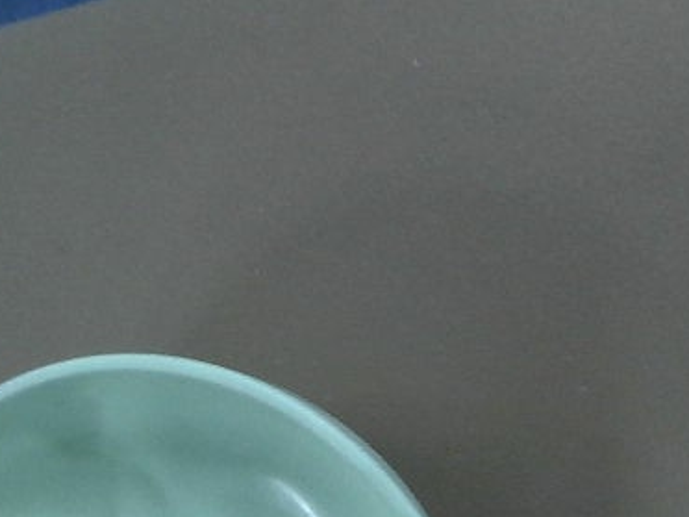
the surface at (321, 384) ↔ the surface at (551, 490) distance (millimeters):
60
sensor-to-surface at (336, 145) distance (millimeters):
212
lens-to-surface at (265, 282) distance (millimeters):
216
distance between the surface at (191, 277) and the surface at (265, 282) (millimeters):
20
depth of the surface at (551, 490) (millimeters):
201
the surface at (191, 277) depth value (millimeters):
220
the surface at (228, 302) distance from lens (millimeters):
218
